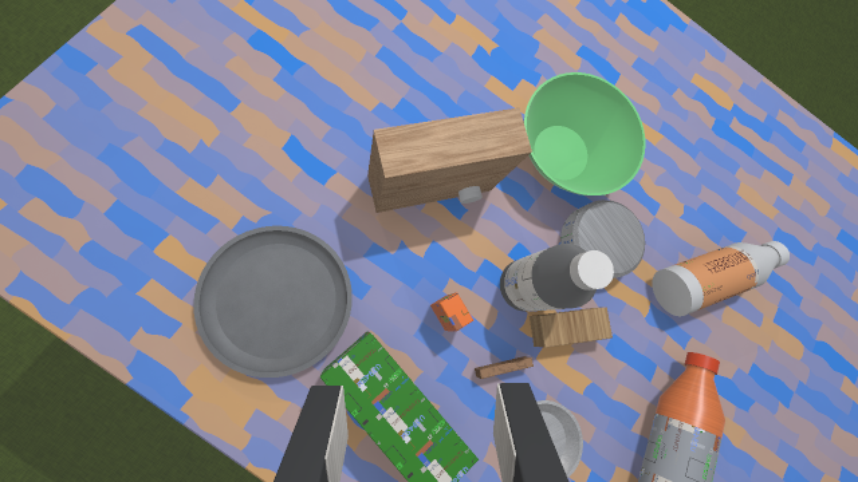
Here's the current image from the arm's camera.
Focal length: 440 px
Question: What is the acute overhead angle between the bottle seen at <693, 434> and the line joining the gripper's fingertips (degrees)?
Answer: 67°

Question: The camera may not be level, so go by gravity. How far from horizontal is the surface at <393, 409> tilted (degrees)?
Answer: 0°

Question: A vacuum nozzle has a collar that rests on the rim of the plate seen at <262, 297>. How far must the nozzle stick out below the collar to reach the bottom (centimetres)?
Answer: 1.1 cm

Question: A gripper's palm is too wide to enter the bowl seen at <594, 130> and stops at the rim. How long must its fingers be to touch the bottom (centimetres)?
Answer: 5.5 cm

